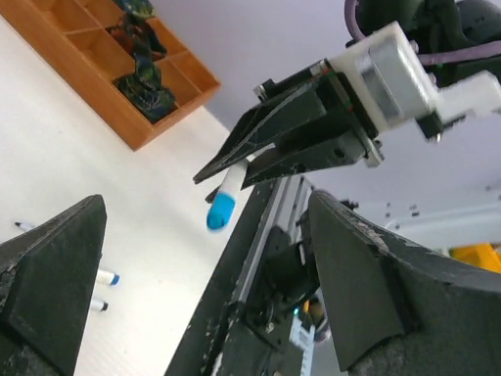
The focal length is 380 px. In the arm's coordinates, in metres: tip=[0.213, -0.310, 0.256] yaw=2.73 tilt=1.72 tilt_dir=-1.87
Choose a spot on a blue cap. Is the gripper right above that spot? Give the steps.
Blue cap: at (222, 208)
Going straight down, the gripper lands: below the image
Gap right in the image ≈ 0.036 m
Gap up in the image ≈ 0.041 m
Image right, in the arm's axes = (cos(yaw), sin(yaw)) = (cos(2.73), sin(2.73)) = (-0.916, 0.400)
Image up, in the arm's axes = (-sin(yaw), cos(yaw)) = (-0.400, -0.916)
Move = gap right × image right + gap up × image up = 0.036 × (-0.916, 0.400) + 0.041 × (-0.400, -0.916) = (-0.049, -0.023) m
Target = tip + move = (0.213, -0.310) + (-0.049, -0.023) = (0.164, -0.333) m
Distance to move = √((-0.049)² + (-0.023)²) = 0.054 m
Lined up (within 0.02 m)? 0.054 ≥ 0.02, so no
